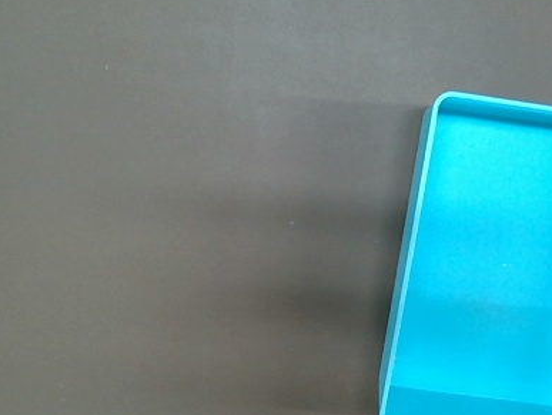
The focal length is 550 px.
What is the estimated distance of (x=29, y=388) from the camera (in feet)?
2.062

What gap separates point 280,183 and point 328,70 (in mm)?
119

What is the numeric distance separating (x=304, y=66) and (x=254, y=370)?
1.058ft

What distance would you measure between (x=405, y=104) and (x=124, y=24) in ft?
0.915

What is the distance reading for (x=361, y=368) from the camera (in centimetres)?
58.5

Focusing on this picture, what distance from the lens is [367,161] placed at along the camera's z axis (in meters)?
0.546

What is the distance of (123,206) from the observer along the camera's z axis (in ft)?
1.902

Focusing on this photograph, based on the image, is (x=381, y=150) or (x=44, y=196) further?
(x=44, y=196)

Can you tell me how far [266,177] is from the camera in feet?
1.836

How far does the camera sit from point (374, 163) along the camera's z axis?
0.546 metres

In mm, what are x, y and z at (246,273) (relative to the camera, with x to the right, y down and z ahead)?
(-30, 69, 579)

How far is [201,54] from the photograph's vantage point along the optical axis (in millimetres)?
545

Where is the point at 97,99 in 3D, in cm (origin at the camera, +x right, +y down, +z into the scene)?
(-17.3, -10.5, 56.3)

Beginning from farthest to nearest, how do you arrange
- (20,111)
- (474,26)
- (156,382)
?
(156,382)
(20,111)
(474,26)

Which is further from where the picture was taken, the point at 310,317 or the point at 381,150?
the point at 310,317

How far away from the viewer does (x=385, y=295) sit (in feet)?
1.864

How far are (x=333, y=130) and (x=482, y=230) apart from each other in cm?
18.2

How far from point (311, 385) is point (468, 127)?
1.044 ft

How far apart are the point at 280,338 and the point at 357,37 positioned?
1.036ft

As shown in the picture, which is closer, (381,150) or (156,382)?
(381,150)

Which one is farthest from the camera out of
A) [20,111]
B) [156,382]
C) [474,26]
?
[156,382]

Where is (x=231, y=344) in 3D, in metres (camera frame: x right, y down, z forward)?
(-0.047, 0.149, 0.595)

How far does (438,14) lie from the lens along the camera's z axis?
0.517 metres
